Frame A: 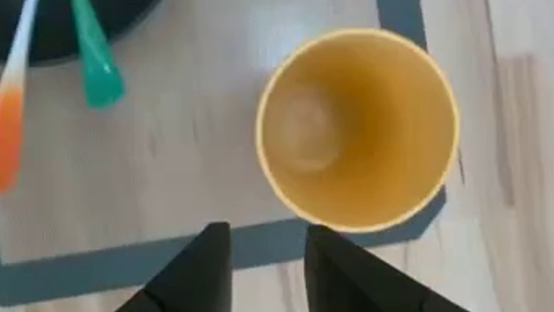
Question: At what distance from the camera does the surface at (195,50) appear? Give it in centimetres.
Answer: 30.4 cm

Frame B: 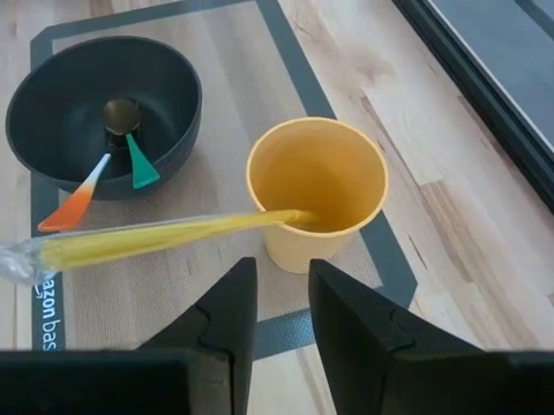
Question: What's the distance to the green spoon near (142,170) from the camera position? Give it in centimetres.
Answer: 23.7 cm

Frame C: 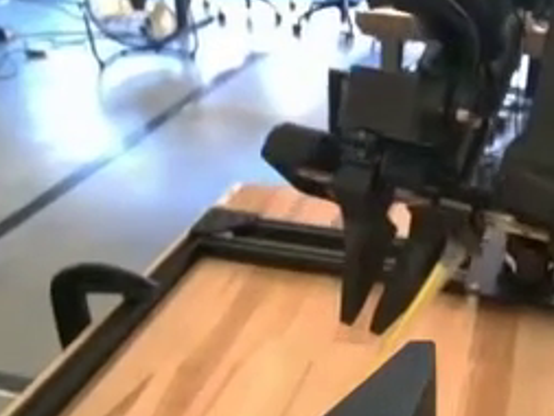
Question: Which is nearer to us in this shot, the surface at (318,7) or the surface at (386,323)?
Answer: the surface at (386,323)

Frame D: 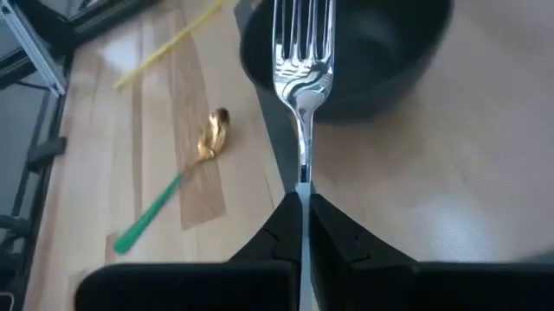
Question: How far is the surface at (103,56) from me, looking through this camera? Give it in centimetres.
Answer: 44.2 cm

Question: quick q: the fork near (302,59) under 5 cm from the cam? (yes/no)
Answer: no

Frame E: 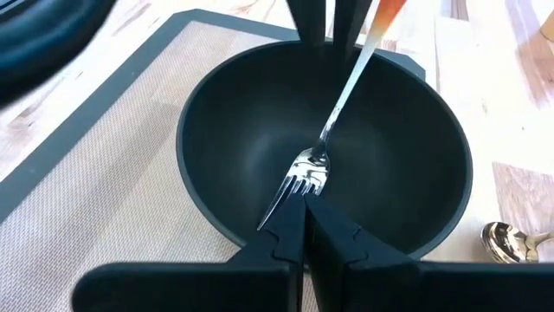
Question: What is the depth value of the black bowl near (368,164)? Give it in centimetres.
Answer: 19.9 cm

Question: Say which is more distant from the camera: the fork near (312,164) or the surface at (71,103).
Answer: the surface at (71,103)

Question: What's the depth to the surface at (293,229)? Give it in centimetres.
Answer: 7.5 cm

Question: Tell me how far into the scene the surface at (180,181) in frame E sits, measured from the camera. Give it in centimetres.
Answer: 21.2 cm

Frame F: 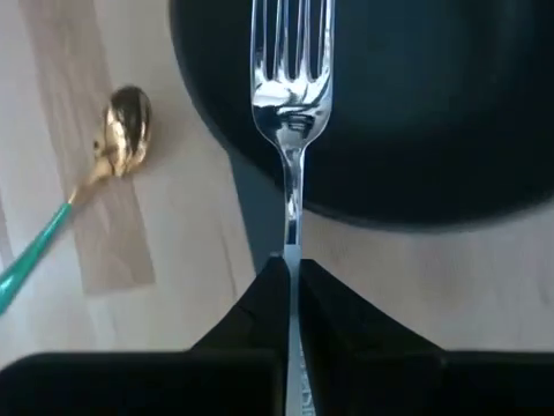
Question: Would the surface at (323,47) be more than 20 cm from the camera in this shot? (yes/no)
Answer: no

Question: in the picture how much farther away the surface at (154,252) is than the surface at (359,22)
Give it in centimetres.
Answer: 2.8 cm

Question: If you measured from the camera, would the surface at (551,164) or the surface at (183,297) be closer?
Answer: the surface at (551,164)

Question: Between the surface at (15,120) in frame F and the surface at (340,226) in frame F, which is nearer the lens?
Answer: the surface at (340,226) in frame F

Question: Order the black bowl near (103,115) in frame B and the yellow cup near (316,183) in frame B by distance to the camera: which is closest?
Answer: the yellow cup

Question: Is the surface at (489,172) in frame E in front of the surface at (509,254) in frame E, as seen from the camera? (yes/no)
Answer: no

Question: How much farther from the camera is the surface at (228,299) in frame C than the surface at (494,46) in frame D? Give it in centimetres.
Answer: 52.7 cm

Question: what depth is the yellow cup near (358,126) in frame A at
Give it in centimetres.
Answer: 30.4 cm

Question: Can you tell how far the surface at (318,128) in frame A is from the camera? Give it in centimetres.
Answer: 31.5 cm

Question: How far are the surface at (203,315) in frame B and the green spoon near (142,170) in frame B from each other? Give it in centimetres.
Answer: 18.9 cm

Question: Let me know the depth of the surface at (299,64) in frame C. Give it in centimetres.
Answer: 435.1 cm

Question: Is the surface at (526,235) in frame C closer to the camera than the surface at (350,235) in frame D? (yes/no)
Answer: no

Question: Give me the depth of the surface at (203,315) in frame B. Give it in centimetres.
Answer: 6.9 cm

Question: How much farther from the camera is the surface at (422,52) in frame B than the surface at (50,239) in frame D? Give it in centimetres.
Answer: 11.7 cm

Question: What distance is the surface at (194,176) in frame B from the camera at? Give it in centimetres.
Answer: 33.3 cm

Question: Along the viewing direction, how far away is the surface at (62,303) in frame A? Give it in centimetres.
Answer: 30.3 cm

